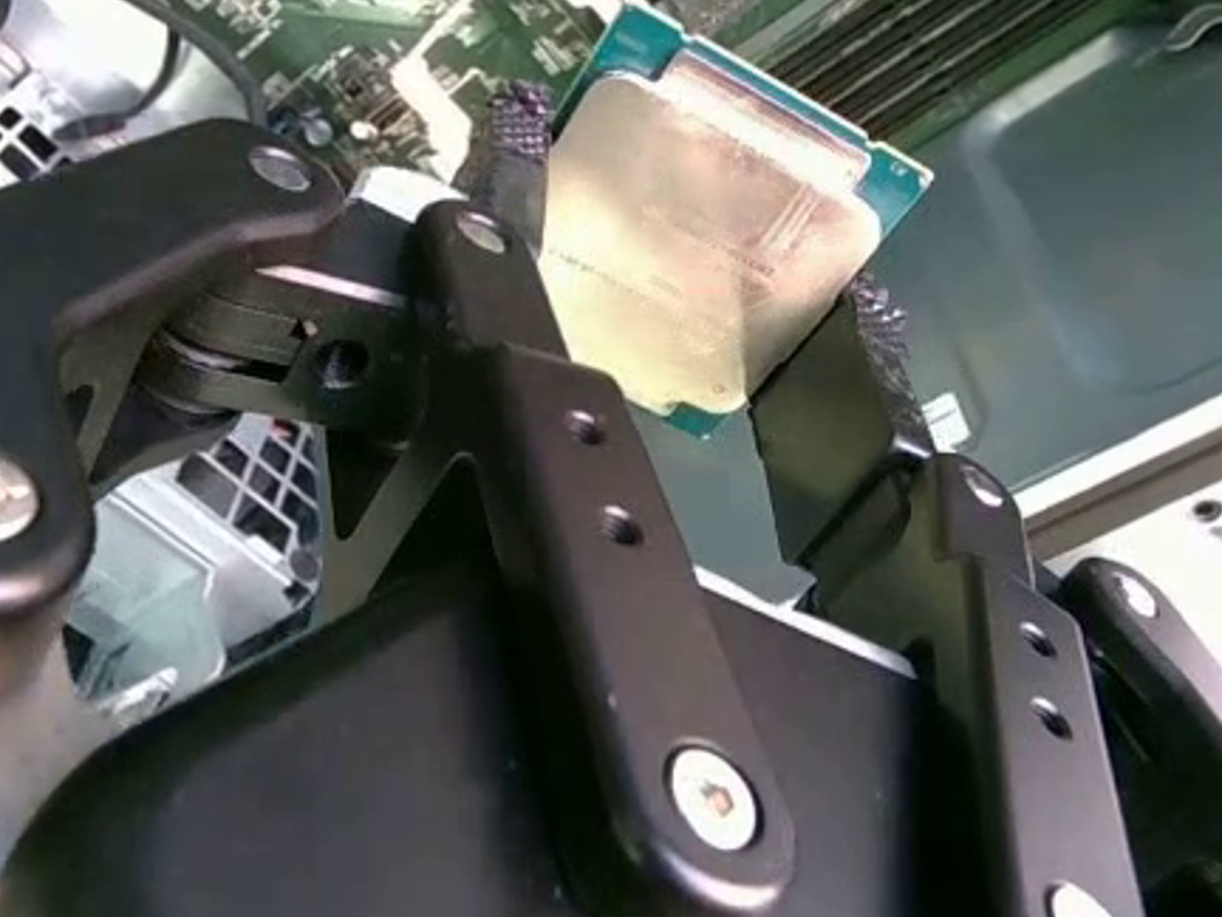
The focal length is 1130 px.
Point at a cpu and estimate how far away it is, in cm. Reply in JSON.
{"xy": [702, 233], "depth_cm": 14.1}
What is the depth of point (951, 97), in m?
0.318
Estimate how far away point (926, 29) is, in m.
0.306
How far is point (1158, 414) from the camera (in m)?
0.208
